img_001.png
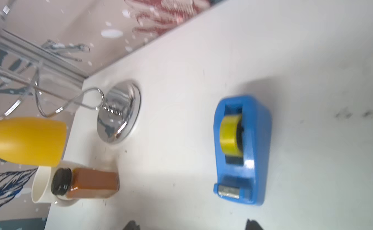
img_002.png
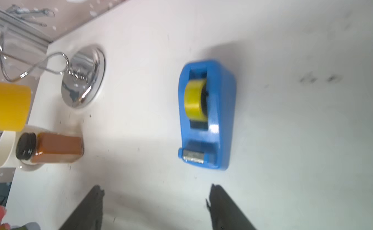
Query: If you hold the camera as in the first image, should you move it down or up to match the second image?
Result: down
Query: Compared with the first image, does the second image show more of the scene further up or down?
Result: down
